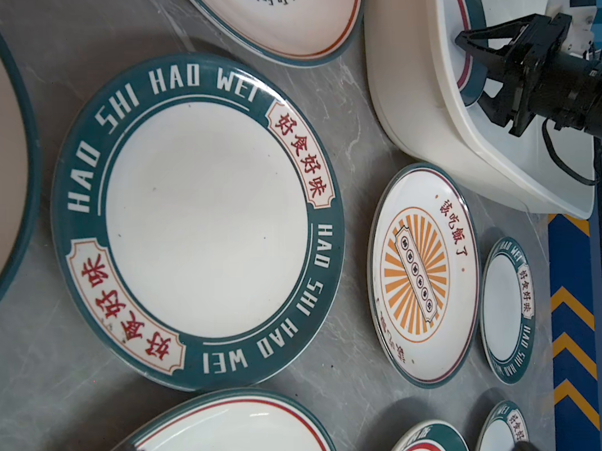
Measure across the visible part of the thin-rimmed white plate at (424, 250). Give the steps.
True size: about 19.7 cm
Opposite edges: (415, 164), (432, 386)
Apparent size = sqrt((432 - 415)^2 + (386 - 164)^2) = 223 px
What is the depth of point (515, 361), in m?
0.52
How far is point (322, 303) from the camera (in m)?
0.27
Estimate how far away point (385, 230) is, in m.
0.34
